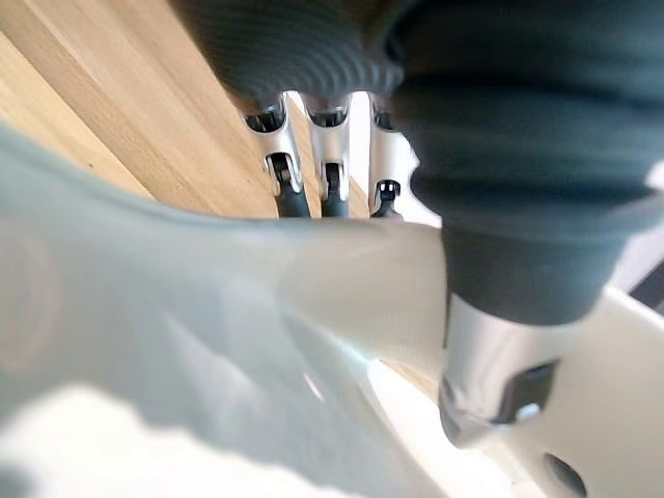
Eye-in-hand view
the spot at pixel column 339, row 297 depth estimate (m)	0.098
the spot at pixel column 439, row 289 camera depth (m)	0.079
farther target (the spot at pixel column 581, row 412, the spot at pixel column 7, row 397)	spot at pixel column 7, row 397
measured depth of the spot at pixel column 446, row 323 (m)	0.064
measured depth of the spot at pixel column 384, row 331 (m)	0.097
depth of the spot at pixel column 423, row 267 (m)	0.078
